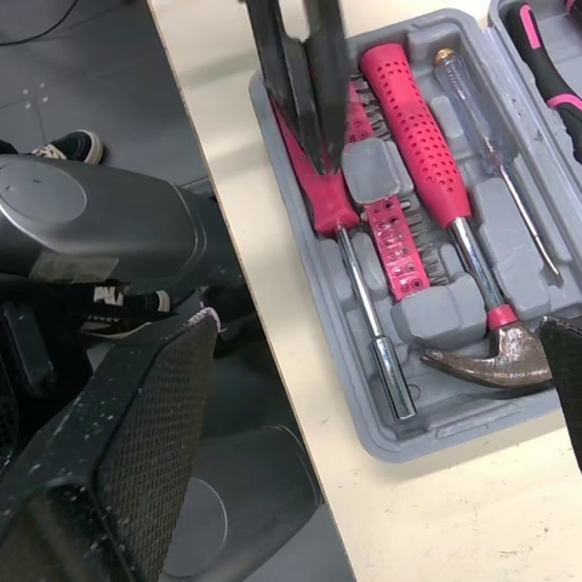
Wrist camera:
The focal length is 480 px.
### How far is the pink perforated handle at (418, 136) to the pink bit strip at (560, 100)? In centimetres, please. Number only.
7.1

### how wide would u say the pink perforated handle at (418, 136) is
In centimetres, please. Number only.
2.1

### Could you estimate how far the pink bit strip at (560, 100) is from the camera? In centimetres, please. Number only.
22.6

